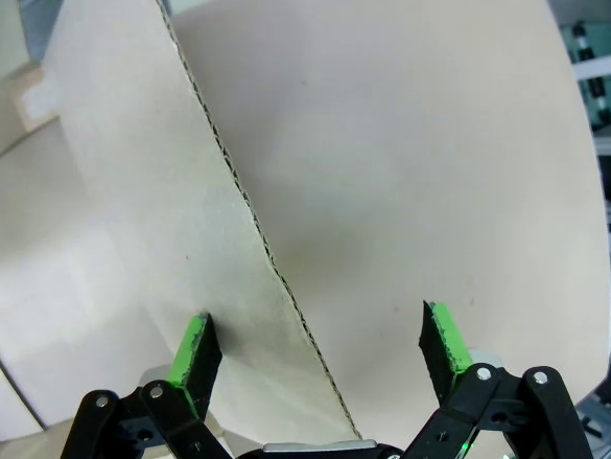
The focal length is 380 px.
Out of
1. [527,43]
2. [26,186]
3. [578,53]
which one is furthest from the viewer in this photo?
[578,53]

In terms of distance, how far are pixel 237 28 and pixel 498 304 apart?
1.159ft

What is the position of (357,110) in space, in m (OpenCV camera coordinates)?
(0.043, -0.097, 0.298)

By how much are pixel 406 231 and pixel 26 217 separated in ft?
1.09

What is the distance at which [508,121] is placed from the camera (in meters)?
0.32

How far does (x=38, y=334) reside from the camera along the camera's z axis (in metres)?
0.28

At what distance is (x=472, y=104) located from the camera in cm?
31.1

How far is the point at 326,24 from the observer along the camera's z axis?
28.4 centimetres

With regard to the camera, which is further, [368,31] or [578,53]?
[578,53]

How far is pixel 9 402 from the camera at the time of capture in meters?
0.28

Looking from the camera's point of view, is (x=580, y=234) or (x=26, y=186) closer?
(x=26, y=186)

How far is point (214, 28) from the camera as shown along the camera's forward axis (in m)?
0.27

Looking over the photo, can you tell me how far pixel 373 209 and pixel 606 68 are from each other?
4.788 feet

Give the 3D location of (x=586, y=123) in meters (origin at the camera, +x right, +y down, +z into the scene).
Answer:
(0.317, -0.120, 0.334)

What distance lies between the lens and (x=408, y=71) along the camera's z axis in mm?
299

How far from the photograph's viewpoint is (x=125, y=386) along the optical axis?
0.30m

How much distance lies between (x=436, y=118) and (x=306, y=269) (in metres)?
0.17

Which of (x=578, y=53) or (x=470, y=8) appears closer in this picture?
(x=470, y=8)

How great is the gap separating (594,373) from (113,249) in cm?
60.6

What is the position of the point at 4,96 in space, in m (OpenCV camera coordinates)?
(-0.171, -0.076, 0.158)

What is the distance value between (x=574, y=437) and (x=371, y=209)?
10.16 inches

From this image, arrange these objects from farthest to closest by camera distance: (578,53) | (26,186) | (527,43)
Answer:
(578,53)
(527,43)
(26,186)

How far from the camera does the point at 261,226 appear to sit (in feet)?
0.99
